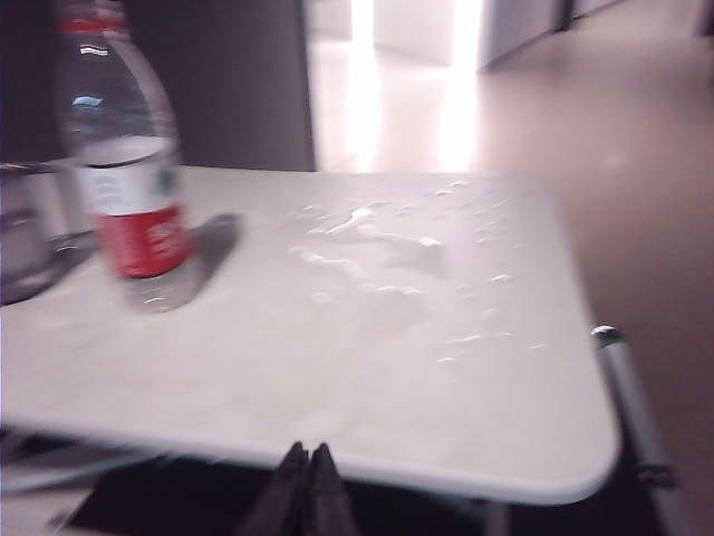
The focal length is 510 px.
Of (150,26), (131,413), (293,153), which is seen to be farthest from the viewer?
(293,153)

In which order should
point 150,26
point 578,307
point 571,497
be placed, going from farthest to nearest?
point 150,26
point 578,307
point 571,497

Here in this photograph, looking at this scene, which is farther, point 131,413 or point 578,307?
point 578,307

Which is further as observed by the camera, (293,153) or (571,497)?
(293,153)

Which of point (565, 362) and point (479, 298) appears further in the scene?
point (479, 298)

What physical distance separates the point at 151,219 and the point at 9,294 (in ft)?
0.537

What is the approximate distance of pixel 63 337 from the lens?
1.304ft

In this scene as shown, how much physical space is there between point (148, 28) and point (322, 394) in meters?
1.739

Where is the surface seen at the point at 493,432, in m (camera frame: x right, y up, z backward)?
(0.078, -0.099, -0.304)

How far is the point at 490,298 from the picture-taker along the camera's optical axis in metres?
0.424

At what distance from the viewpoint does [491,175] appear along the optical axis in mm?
657

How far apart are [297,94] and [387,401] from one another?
8.134 ft

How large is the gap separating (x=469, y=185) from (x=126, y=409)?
1.509 feet

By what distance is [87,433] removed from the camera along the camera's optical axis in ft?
1.045

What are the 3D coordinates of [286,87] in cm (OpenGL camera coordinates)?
(-37.8, 87.5, -249.1)

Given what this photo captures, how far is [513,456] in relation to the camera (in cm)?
29.0

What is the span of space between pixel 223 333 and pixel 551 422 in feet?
0.796

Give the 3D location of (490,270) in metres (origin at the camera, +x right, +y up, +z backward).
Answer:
(0.115, -0.004, -0.461)

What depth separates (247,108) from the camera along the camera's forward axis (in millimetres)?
2245

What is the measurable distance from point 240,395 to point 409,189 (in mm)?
372

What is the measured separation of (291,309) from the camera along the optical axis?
419mm

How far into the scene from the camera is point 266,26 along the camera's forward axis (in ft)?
7.442

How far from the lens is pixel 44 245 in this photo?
450mm
